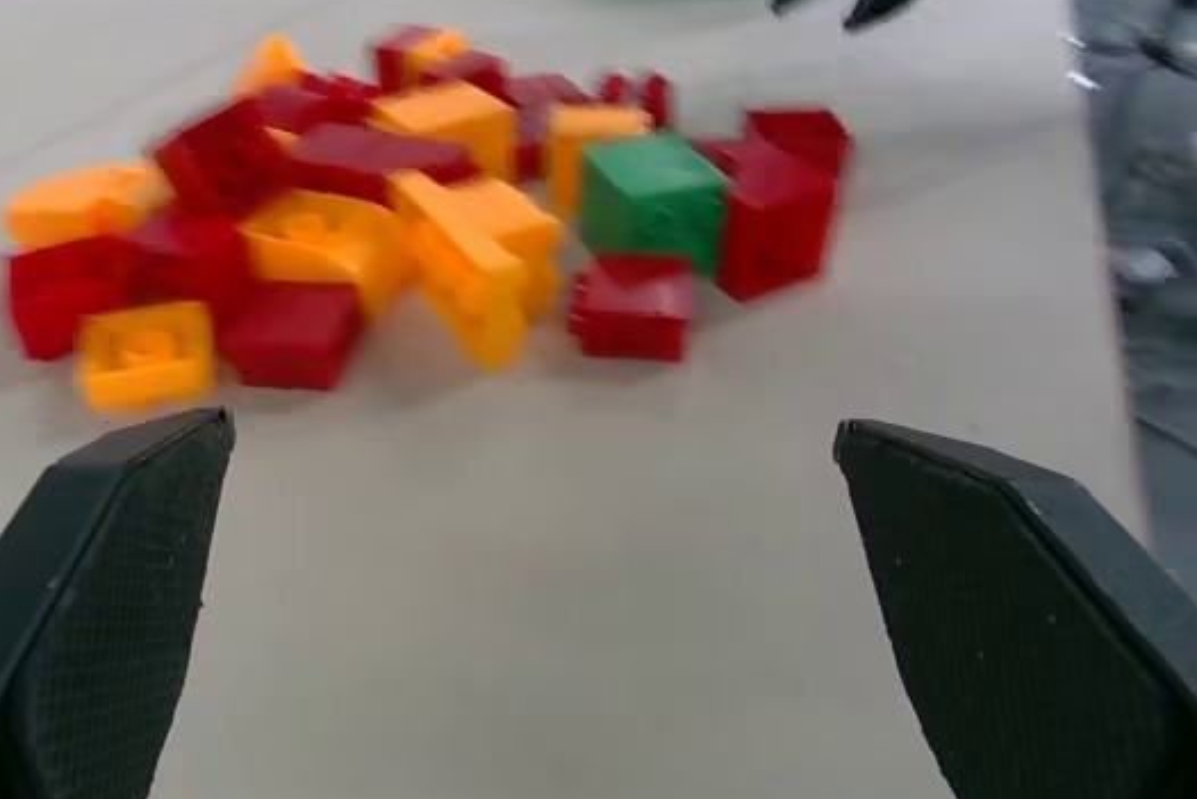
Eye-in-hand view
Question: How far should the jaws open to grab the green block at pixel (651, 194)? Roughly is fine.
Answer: ~4 cm.

